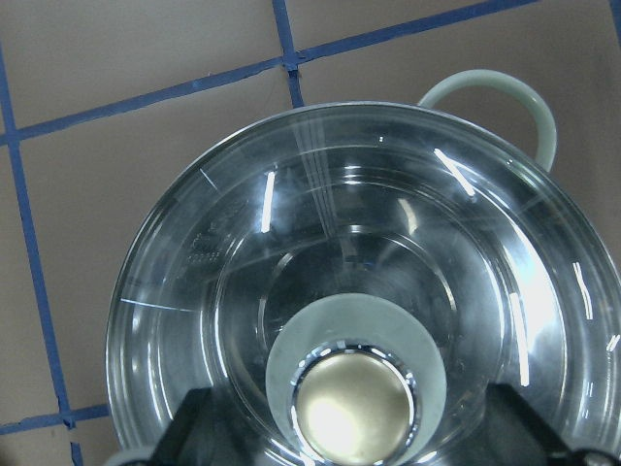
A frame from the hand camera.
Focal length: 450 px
1. What's the sideways correction so the jaws line up with the beige-gold knob? Report lengths in m. Answer in JSON. Count left as positive.
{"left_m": -0.002}
